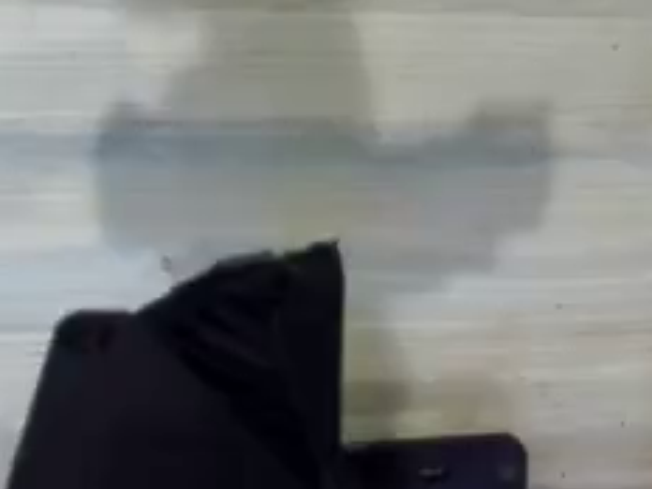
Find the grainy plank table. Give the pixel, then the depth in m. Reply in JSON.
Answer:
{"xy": [352, 18], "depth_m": 0.434}

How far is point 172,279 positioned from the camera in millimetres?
448

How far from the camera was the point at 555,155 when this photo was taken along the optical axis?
0.463 metres

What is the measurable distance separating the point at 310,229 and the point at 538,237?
0.106 meters

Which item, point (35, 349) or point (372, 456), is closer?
point (35, 349)

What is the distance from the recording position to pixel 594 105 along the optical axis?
460mm

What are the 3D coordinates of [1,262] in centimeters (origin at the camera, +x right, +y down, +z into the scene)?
(-13.6, 0.7, 43.4)

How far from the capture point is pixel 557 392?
1.607ft

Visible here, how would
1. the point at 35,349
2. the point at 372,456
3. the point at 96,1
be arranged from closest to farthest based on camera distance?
the point at 96,1
the point at 35,349
the point at 372,456

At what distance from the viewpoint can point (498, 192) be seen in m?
0.462

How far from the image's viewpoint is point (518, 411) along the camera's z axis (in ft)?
1.604

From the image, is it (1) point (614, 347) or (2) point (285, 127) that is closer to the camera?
(2) point (285, 127)

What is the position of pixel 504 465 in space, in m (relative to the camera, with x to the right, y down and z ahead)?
(0.083, 0.102, 0.480)

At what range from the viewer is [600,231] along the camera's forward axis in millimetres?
475

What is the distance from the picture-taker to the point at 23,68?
41.8 cm

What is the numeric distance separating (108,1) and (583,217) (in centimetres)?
23.2

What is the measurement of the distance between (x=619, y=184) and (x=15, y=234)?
0.886 ft

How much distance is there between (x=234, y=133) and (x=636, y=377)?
22.7cm
